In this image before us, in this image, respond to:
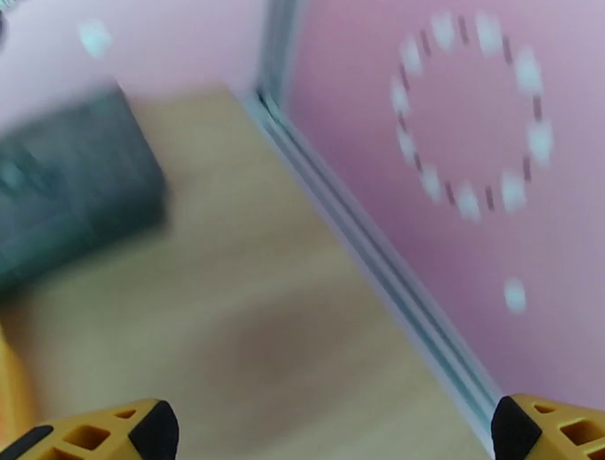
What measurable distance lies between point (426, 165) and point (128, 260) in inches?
11.05

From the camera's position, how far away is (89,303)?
0.847 ft

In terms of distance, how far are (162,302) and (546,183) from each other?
0.308 meters

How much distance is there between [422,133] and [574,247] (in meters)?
0.173

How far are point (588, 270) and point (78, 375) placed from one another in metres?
0.390

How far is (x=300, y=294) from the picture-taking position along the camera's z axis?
0.298m

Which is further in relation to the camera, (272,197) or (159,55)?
(159,55)

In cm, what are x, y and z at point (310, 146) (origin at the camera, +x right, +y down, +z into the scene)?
(1.0, -11.3, 50.0)

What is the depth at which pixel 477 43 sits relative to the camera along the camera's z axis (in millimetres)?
245

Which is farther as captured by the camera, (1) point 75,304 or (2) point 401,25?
(2) point 401,25

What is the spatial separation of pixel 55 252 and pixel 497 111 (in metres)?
0.360

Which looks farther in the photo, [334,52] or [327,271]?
[334,52]

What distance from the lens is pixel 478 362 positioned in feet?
1.059

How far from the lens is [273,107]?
20.72 inches

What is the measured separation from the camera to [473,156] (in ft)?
0.943

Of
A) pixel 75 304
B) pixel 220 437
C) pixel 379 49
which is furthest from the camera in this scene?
pixel 379 49

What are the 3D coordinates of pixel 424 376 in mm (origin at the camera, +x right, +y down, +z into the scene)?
(94, 114, 264)

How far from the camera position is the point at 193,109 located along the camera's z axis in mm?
443

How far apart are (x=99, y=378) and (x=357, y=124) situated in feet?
1.164

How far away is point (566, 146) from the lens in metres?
0.211

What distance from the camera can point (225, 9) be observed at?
413 mm

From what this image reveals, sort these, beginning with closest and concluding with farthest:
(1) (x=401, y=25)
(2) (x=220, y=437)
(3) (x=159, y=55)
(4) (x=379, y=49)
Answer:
(2) (x=220, y=437)
(1) (x=401, y=25)
(4) (x=379, y=49)
(3) (x=159, y=55)

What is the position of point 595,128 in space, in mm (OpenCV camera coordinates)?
(197, -71, 185)
